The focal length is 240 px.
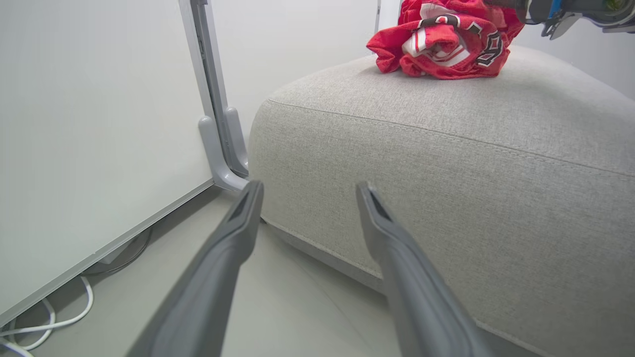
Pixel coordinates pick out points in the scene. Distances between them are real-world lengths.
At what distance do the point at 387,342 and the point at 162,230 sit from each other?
1.805 ft

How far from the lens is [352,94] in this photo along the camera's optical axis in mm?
318

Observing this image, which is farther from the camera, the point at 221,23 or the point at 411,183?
the point at 221,23

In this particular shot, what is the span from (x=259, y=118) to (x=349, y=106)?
15.2 centimetres

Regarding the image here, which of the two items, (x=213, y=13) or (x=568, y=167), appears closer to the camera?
(x=568, y=167)

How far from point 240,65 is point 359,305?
0.614 meters

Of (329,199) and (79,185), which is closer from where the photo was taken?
(329,199)

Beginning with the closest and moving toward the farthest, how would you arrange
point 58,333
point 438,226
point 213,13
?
point 438,226 < point 58,333 < point 213,13

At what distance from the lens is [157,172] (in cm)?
50.3

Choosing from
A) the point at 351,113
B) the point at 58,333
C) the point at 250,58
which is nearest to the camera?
the point at 351,113

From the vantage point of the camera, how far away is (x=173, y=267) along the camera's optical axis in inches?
19.64

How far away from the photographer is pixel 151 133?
47.0cm

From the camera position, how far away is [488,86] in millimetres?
292

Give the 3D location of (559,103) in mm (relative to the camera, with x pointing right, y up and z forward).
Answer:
(260, 72, 248)

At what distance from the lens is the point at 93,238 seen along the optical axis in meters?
0.422

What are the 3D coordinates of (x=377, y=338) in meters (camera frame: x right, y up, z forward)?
(0.099, -0.276, 0.390)

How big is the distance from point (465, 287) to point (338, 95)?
28.0 centimetres

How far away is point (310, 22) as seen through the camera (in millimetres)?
818

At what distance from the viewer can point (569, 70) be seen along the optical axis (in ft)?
1.147

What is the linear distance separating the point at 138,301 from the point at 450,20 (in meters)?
0.676

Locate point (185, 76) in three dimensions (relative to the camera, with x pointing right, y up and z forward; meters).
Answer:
(-0.279, 0.199, 0.501)

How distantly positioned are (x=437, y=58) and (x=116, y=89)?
0.507m

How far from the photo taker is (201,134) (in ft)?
1.873
